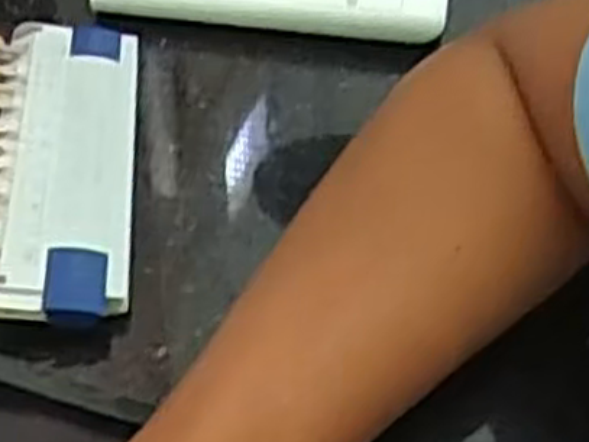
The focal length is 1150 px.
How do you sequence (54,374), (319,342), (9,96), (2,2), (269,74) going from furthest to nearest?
(2,2), (269,74), (9,96), (54,374), (319,342)

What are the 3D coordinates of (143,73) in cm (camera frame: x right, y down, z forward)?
(-7.2, -7.1, 54.4)

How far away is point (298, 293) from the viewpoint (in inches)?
15.43

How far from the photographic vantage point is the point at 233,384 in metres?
0.370

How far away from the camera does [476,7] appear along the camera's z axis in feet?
5.416

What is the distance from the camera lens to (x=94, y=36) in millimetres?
542

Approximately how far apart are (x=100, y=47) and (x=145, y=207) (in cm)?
9.9

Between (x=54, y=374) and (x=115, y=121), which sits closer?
(x=54, y=374)

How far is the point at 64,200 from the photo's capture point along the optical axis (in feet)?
1.547

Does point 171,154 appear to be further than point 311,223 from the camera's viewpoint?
Yes

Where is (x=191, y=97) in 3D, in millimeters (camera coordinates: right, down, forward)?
(-49, -59, 546)

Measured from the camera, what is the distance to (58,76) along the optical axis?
1.719 feet

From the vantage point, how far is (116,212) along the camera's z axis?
0.471 meters

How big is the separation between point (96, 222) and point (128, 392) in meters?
0.076

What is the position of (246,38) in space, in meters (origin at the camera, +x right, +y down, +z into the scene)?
(-0.024, -0.092, 0.576)

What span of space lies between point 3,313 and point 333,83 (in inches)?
8.33

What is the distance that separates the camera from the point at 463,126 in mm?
421

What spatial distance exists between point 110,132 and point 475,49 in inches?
6.76

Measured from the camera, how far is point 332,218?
0.415 meters

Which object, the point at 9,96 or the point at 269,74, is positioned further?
the point at 269,74

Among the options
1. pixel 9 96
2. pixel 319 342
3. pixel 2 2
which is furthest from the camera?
pixel 2 2
